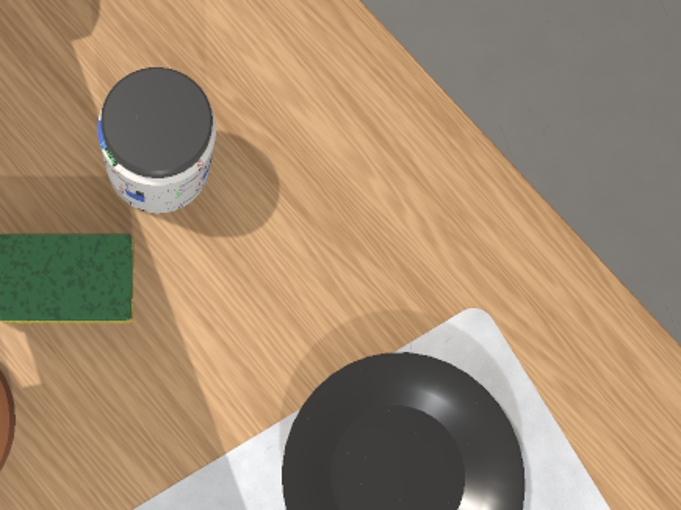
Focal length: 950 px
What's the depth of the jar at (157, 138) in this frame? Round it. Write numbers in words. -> twenty-three inches
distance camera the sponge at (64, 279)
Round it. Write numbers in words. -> twenty-six inches
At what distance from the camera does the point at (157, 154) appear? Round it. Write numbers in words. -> twenty-three inches
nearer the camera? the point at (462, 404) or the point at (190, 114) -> the point at (190, 114)
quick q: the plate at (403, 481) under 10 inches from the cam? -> no
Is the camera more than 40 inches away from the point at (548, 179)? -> yes
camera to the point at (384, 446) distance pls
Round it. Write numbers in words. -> twenty-eight inches
